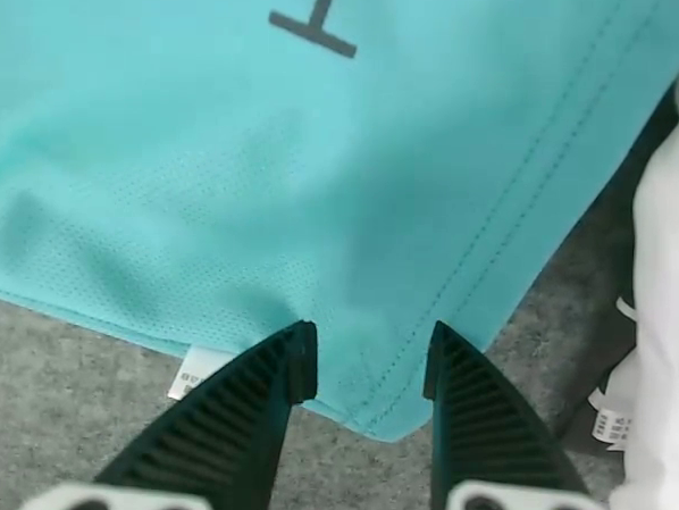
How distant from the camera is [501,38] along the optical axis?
0.371 feet

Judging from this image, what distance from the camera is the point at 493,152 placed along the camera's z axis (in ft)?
0.402

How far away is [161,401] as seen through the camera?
166 millimetres

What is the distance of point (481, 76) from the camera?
0.116m

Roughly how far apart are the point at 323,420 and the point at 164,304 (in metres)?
0.065

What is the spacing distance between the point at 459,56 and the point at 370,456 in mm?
127

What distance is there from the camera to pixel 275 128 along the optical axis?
0.122 metres

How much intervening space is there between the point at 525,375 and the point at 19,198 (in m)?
0.150

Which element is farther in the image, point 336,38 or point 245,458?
point 336,38

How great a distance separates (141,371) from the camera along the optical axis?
0.529ft

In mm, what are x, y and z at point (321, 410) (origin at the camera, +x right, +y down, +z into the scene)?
(-5, 47, 158)

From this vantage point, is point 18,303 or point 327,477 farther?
point 327,477

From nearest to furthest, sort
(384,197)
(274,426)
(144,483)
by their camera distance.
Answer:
(144,483)
(274,426)
(384,197)

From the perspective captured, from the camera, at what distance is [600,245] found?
142mm

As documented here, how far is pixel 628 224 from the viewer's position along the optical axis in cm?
13.9

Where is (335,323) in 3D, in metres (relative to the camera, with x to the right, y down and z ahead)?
(-0.001, 0.019, 0.144)

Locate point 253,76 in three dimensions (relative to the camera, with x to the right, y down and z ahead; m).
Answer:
(-0.020, -0.041, 0.119)

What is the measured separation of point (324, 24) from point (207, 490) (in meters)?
0.095

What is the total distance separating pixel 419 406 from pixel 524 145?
80 millimetres

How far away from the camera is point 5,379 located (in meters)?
0.163

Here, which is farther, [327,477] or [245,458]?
[327,477]

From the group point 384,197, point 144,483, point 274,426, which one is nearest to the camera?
point 144,483

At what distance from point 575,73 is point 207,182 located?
3.46 inches
